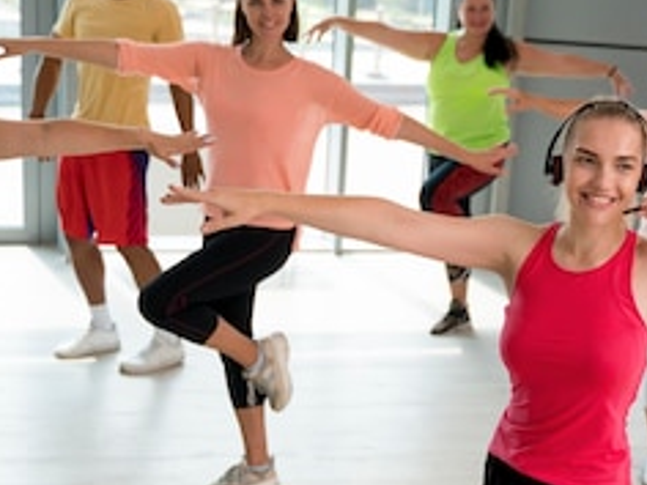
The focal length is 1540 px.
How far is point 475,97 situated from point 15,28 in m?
2.36

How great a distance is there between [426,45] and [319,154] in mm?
1525

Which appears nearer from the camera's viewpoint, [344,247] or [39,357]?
[39,357]

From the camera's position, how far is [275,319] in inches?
272

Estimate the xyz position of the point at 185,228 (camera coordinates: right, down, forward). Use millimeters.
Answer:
(-690, -64, 7991)

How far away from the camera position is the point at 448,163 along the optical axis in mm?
6760

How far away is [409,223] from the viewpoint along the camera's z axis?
9.64 feet

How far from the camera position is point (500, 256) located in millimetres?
2897

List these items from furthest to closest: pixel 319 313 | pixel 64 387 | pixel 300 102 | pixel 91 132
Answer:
pixel 319 313
pixel 64 387
pixel 300 102
pixel 91 132

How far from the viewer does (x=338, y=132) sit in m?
7.97

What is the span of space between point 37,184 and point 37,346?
1.75 metres

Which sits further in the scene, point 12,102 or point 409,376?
point 12,102

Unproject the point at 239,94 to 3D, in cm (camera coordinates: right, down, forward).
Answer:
(-24, -43, 460)

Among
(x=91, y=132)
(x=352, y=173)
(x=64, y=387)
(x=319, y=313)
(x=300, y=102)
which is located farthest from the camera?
(x=352, y=173)

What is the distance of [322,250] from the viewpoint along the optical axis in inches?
325

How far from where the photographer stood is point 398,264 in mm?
8010

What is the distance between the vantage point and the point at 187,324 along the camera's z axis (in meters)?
4.61

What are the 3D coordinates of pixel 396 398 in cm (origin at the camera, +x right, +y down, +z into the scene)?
(28, 60, 594)

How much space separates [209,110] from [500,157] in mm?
1106

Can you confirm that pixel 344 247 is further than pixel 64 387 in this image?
Yes

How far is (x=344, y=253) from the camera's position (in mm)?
8207

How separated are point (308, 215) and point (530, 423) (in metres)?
0.59

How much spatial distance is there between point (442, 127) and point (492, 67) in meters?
0.33
